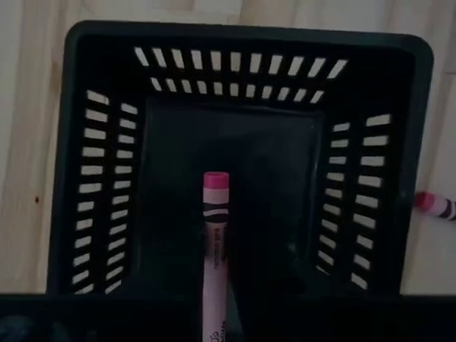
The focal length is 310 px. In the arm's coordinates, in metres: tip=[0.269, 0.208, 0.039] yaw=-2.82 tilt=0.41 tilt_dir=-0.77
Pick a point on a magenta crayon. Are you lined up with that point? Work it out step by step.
Magenta crayon: pixel (437, 206)
Spot straight below the gripper: (231, 217)
Error right in the image ≈ 0.090 m
Error up in the image ≈ 0.006 m
Image right, in the arm's axes = (cos(yaw), sin(yaw)) = (cos(-2.82), sin(-2.82)) = (-0.949, -0.316)
Image up, in the arm's axes = (-sin(yaw), cos(yaw)) = (0.316, -0.949)
Move = error right * image right + error up * image up = 0.090 * (-0.949, -0.316) + 0.006 * (0.316, -0.949) = (-0.084, -0.034) m
New position = tip + move = (0.269, 0.208) + (-0.084, -0.034) = (0.185, 0.174) m
Distance to move = sqrt((-0.084)^2 + (-0.034)^2) = 0.091 m
Lined up (within 0.02 m)? 0.091 >= 0.02, so no
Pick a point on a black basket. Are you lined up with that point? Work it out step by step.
Black basket: pixel (286, 107)
Spot straight below the gripper: (231, 217)
Error right in the image ≈ 0.026 m
Error up in the image ≈ 0.050 m
Image right, in the arm's axes = (cos(yaw), sin(yaw)) = (cos(-2.82), sin(-2.82)) = (-0.949, -0.316)
Image up, in the arm's axes = (-sin(yaw), cos(yaw)) = (0.316, -0.949)
Move = error right * image right + error up * image up = 0.026 * (-0.949, -0.316) + 0.050 * (0.316, -0.949) = (-0.009, -0.056) m
New position = tip + move = (0.269, 0.208) + (-0.009, -0.056) = (0.260, 0.152) m
Distance to move = sqrt((-0.009)^2 + (-0.056)^2) = 0.057 m
Lined up (within 0.02 m)? 0.057 >= 0.02, so no
